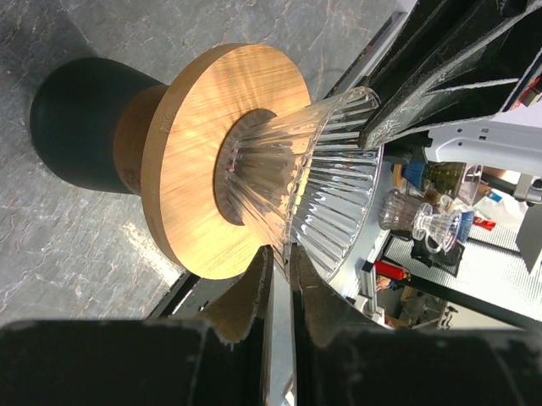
Prompt: Camera-to-surface at (491, 254) range? Answer in cm.
Response: 386.9 cm.

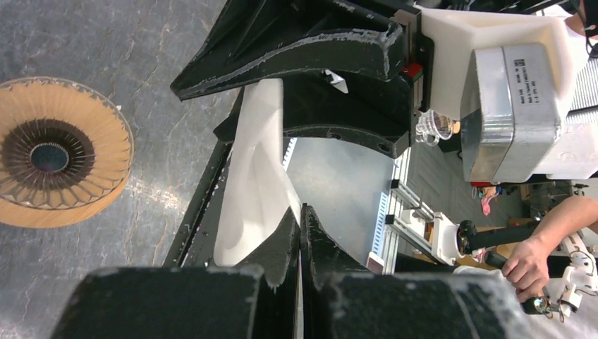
Prompt: Camera-to-surface at (149, 144) range? Answer in cm.
Response: 44.5 cm.

